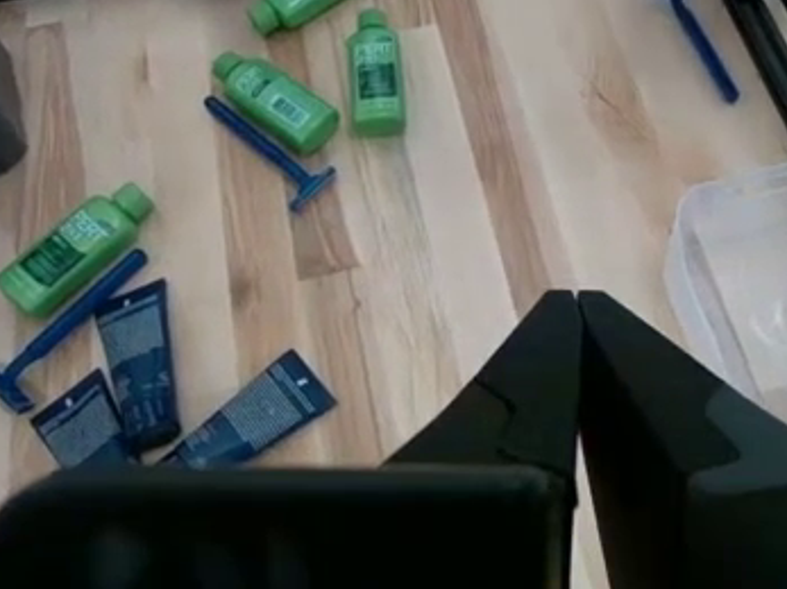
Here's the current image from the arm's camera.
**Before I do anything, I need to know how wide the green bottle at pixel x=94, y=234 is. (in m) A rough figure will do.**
0.04 m

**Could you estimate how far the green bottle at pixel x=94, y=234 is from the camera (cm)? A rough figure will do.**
46 cm

